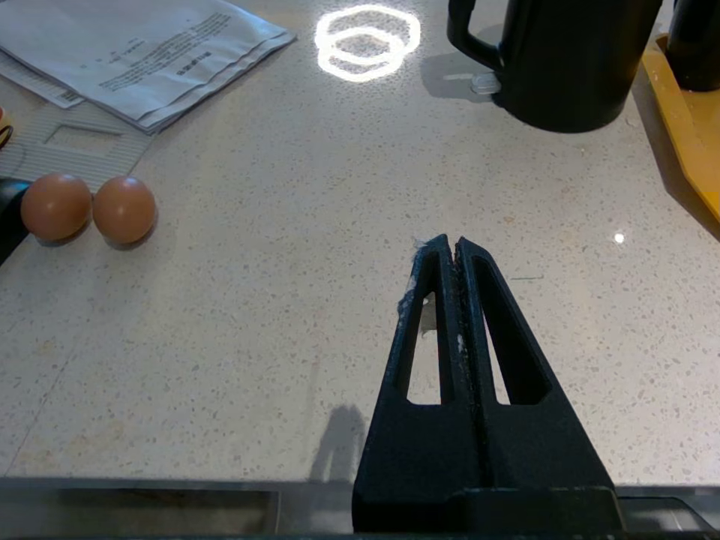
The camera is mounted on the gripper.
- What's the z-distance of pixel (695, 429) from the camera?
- 297 millimetres.
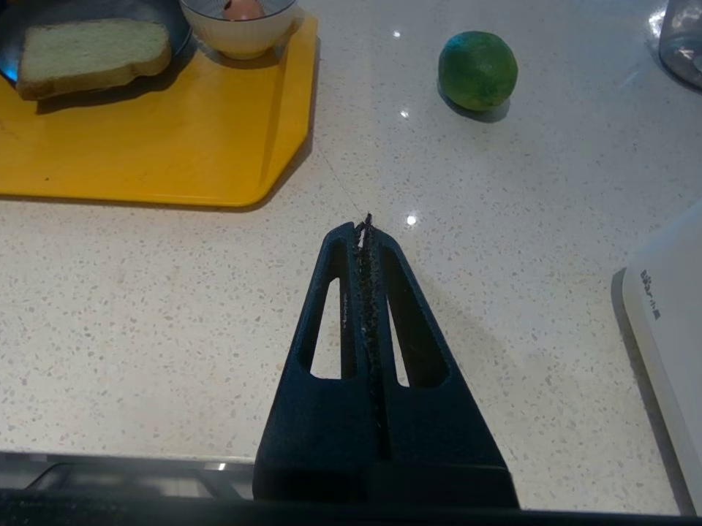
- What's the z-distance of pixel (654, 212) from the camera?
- 412 millimetres.
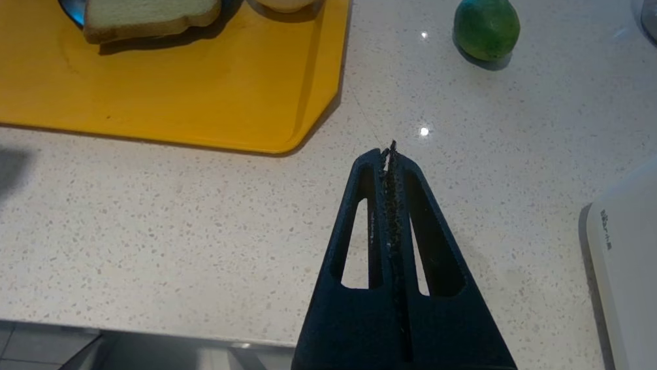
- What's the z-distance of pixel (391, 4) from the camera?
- 498 millimetres.
